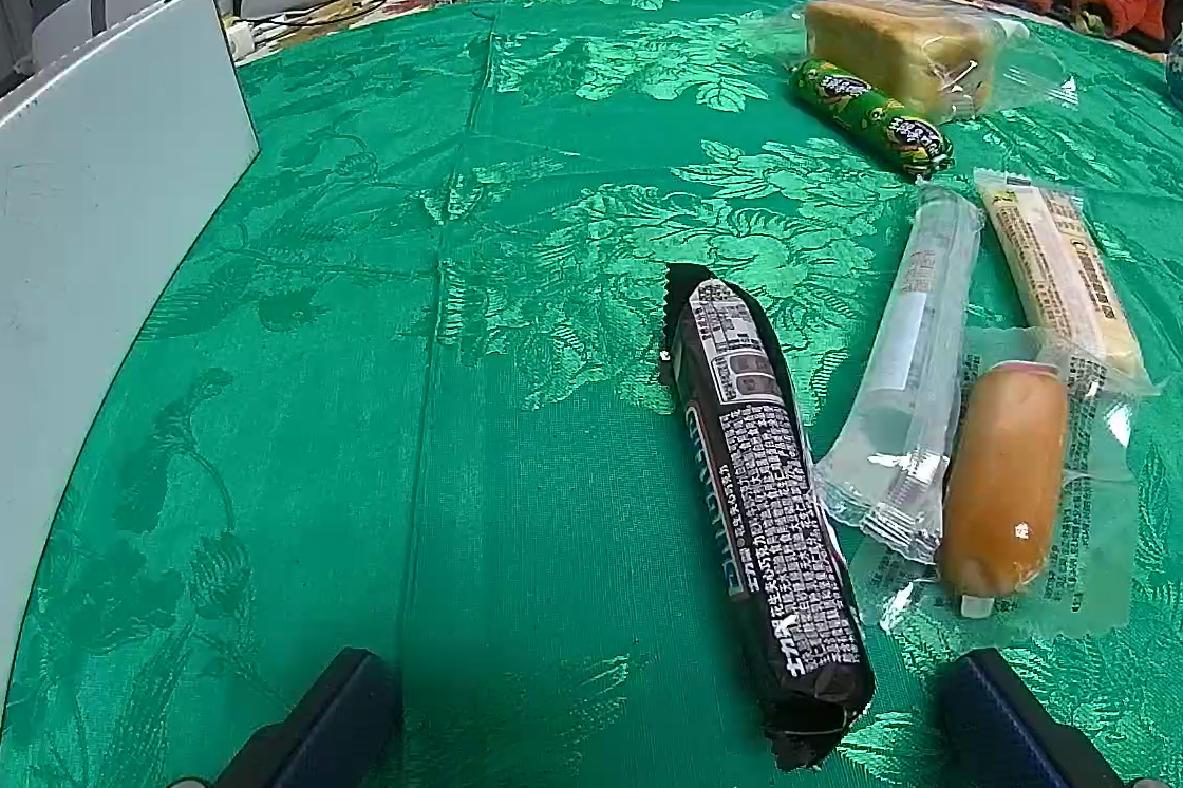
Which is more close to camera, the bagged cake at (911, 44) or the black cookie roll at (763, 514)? The black cookie roll
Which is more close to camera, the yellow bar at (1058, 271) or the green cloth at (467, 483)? The green cloth
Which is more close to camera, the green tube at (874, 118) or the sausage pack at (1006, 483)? The sausage pack
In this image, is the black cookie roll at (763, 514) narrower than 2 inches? Yes
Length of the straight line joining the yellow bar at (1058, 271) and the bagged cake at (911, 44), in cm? 13 centimetres
